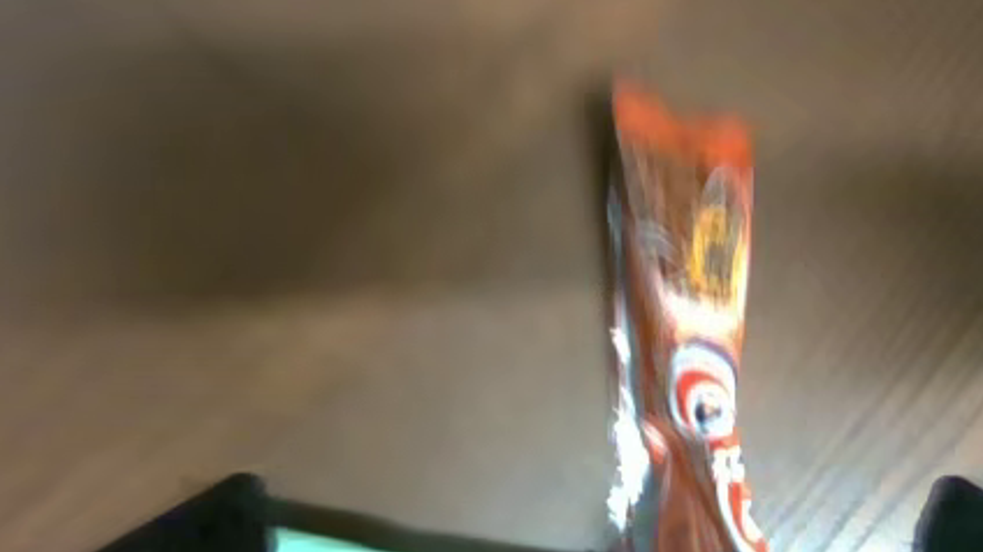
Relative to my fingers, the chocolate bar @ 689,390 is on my right.
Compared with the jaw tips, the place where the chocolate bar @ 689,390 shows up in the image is higher.
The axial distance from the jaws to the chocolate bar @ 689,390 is 0.135 m.
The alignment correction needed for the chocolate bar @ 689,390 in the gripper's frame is 0.034 m right and 0.081 m down.
